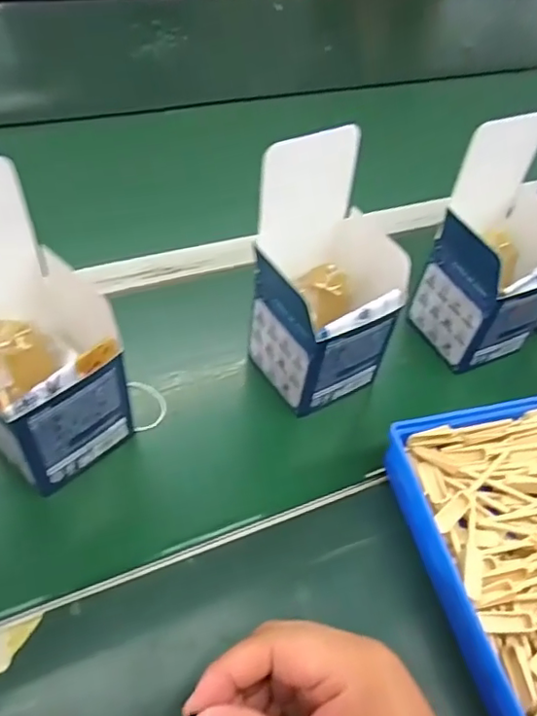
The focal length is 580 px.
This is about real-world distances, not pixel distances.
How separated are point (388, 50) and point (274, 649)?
1374mm

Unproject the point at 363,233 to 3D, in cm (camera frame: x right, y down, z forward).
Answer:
(7.0, -9.1, 43.8)

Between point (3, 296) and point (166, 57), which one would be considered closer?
point (3, 296)

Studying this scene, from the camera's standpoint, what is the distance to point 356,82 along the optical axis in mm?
1391

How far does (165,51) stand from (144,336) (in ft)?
1.426

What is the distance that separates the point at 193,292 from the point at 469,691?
46.7 centimetres

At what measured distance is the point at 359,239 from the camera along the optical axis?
44.0cm

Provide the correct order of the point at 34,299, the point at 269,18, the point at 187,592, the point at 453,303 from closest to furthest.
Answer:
the point at 187,592 → the point at 34,299 → the point at 453,303 → the point at 269,18

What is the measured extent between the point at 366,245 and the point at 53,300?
0.226 m

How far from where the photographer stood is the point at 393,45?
132.3cm

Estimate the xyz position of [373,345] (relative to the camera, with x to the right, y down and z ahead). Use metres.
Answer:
(0.080, -0.009, 0.443)

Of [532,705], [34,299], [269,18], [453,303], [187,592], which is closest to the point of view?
[532,705]

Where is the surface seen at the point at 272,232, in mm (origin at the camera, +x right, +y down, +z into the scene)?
(3, -86, 416)

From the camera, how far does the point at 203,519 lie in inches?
17.86

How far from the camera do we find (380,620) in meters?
0.364

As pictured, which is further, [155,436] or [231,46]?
[231,46]

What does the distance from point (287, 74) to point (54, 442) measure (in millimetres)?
1278

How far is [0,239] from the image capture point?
1.179ft

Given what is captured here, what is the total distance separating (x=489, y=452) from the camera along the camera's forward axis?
42.1 centimetres

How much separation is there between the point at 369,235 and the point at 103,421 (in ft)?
0.762

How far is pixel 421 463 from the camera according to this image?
0.411m

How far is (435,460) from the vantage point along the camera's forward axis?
1.348 ft

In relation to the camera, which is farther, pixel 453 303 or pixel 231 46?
pixel 231 46
